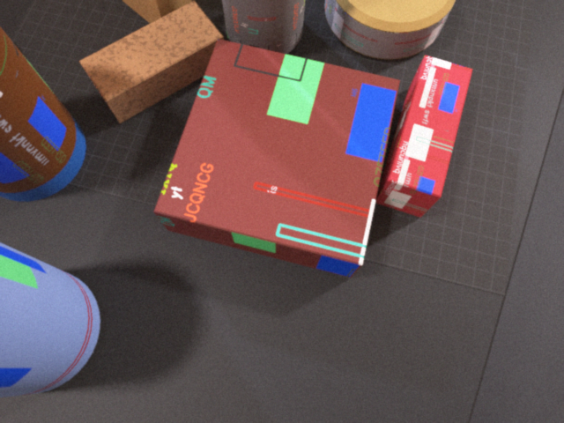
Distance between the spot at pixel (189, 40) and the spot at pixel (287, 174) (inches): 4.5 inches
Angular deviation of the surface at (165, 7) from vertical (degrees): 0°
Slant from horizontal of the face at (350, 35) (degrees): 90°
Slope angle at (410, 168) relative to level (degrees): 0°
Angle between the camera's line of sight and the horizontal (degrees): 71°
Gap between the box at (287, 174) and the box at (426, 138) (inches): 0.2 inches
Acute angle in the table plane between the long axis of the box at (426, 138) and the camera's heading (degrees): 16°
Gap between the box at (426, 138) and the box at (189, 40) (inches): 4.8 inches
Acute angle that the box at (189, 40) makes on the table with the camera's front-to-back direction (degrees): 52°
